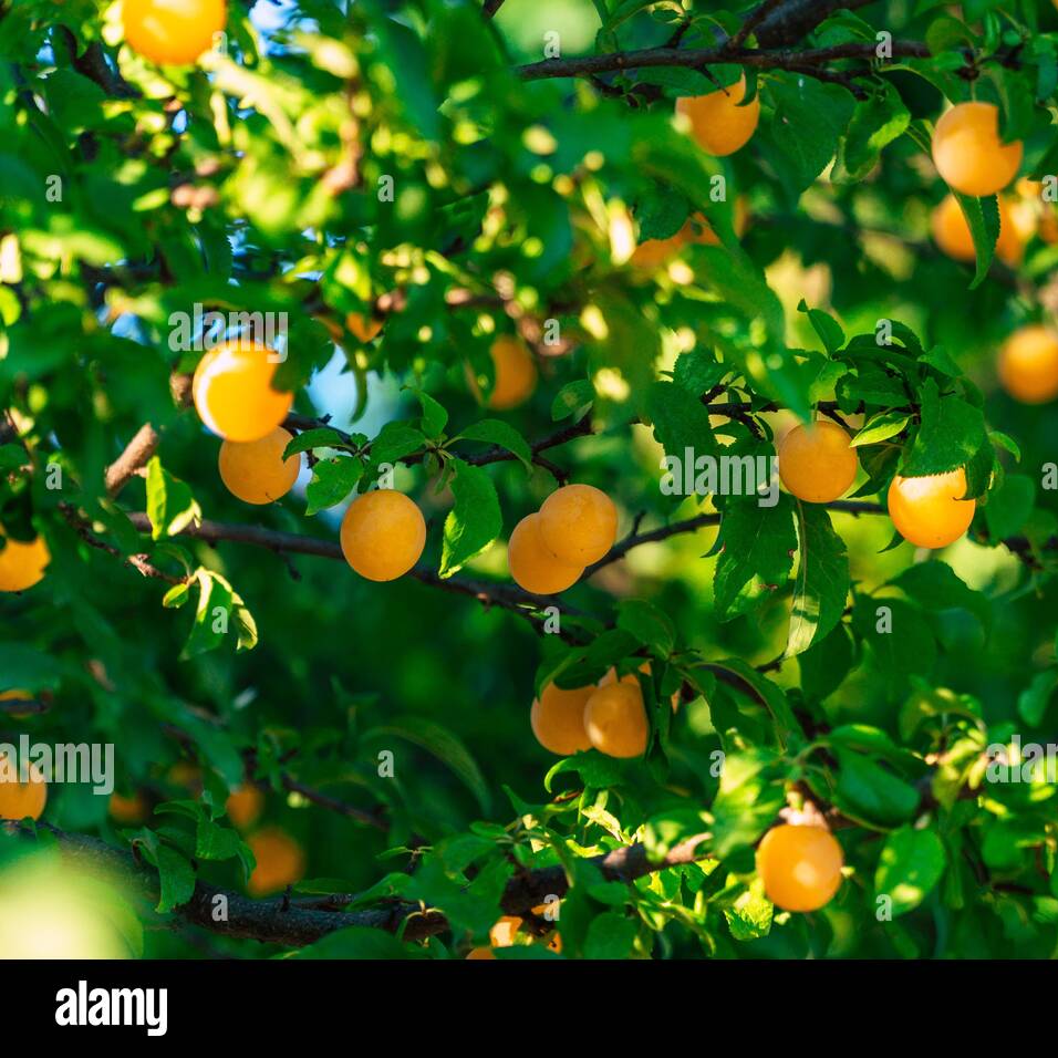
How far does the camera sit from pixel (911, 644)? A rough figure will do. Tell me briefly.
The distance between the lens and pixel (911, 644) is 0.82 m.
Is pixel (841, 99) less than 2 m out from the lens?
Yes.
